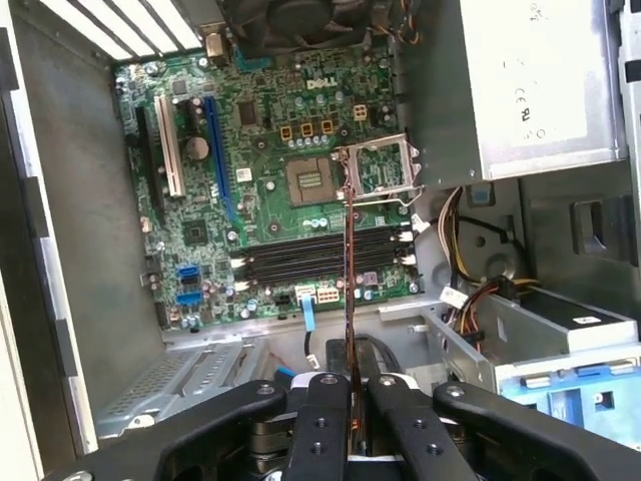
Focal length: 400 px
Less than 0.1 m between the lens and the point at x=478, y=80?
no

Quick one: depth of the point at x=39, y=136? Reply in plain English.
It's about 0.246 m away.

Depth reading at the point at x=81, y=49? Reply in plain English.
That's 0.305 m.

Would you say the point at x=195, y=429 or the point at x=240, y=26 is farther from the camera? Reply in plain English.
The point at x=240, y=26 is the more distant one.

